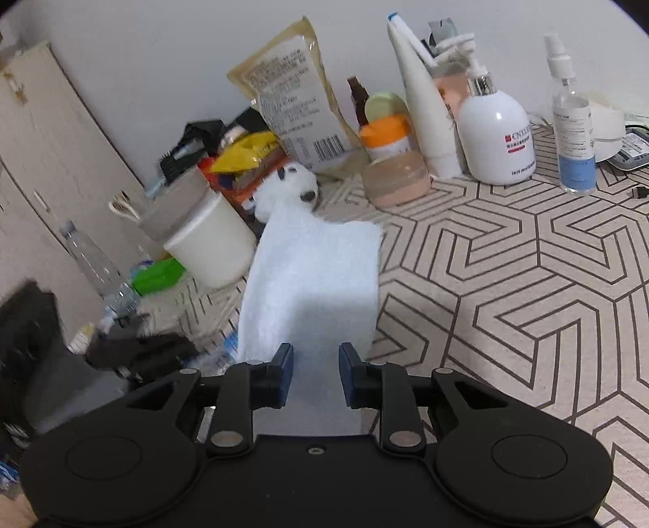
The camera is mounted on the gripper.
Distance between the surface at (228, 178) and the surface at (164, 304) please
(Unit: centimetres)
Close to 22.7 cm.
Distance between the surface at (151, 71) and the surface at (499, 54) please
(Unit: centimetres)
Close to 78.6 cm.
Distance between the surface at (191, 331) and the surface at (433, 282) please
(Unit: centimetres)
Close to 27.7 cm.
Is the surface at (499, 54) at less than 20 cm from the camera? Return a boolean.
False
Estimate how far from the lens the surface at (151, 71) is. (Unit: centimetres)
Depth: 56.3 cm.
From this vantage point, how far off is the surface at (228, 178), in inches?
Maybe 17.6 in.
